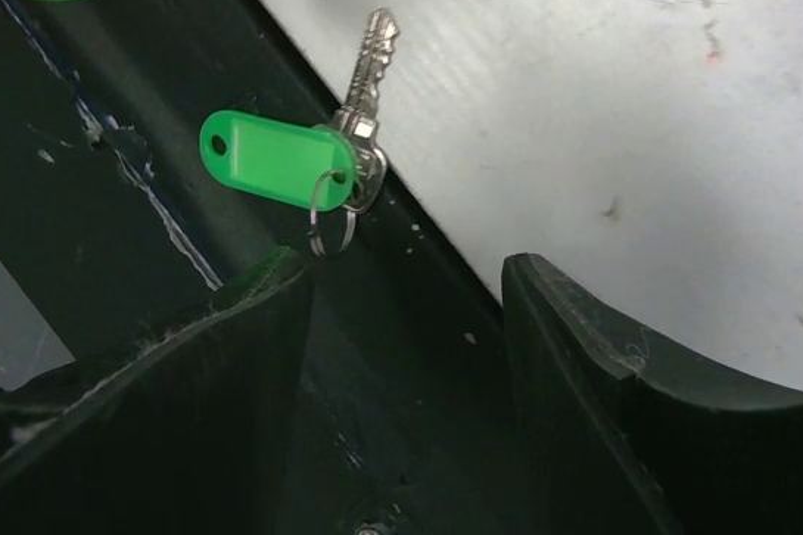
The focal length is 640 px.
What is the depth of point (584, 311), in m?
0.100
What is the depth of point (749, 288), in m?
0.146
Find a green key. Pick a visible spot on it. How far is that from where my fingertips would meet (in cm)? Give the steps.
Where the fingertips would meet: pixel (403, 259), depth: about 14.9 cm
Green key: pixel (271, 158), depth: about 17.5 cm
Forward = object depth - fingertip depth = 17.5 - 14.9 = 2.6 cm
Right of the fingertips: about -3.7 cm
Down from the fingertips: about -2.4 cm
Total distance = sqrt(forward^2 + right^2 + down^2) = sqrt(2.6^2 + (-3.7)^2 + (-2.4)^2) = 5.1 cm
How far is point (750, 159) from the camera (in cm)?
14.0
